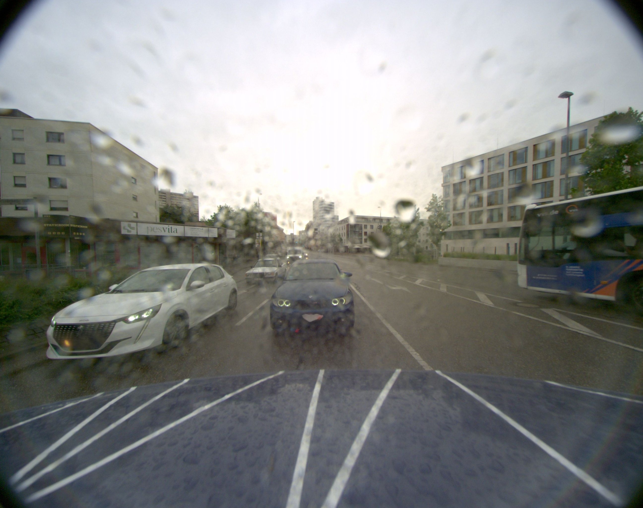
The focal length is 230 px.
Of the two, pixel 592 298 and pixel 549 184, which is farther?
pixel 549 184

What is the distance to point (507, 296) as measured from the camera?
799 centimetres

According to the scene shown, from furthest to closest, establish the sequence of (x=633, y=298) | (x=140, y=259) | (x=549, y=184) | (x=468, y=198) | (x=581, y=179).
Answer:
(x=468, y=198), (x=549, y=184), (x=140, y=259), (x=581, y=179), (x=633, y=298)

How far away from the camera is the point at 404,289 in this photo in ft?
32.8

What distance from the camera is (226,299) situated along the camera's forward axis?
19.9 ft

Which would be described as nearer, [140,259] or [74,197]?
[140,259]

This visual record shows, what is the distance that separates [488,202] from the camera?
4377 cm

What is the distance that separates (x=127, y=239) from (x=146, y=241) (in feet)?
3.71

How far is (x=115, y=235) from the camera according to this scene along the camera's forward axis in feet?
47.9

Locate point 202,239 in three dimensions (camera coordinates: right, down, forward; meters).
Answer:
(-11.39, -1.60, 21.38)

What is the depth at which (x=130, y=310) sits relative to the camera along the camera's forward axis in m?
3.66

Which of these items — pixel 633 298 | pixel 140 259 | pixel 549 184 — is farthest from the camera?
pixel 549 184

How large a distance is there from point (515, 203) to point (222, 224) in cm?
5360

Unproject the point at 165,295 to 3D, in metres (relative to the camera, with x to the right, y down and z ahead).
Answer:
(-3.02, 0.75, 4.33)

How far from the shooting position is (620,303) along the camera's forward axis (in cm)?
508

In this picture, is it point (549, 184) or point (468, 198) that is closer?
point (549, 184)

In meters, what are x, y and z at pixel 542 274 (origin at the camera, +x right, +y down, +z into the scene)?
(6.31, 0.52, 6.47)

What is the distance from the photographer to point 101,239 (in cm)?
1523

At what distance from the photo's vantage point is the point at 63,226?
10396mm

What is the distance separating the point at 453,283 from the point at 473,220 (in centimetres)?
4377

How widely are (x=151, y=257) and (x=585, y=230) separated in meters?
22.7

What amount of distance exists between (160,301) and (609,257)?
9577mm

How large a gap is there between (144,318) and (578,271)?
31.5ft
